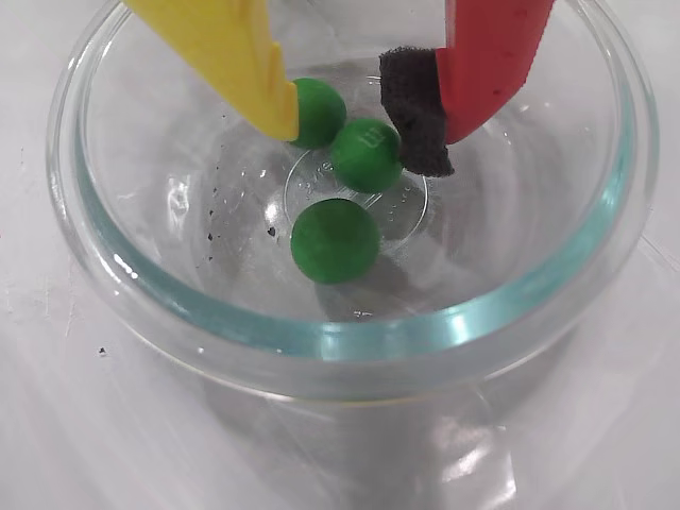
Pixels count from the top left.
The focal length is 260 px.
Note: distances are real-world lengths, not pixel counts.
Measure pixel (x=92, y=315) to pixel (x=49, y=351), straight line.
About 0.02m
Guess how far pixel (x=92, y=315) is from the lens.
About 0.10m
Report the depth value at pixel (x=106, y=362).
About 0.10m
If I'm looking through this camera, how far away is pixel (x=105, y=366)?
About 0.10m
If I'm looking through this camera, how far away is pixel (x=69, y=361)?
About 0.10m
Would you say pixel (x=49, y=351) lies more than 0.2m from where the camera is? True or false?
False
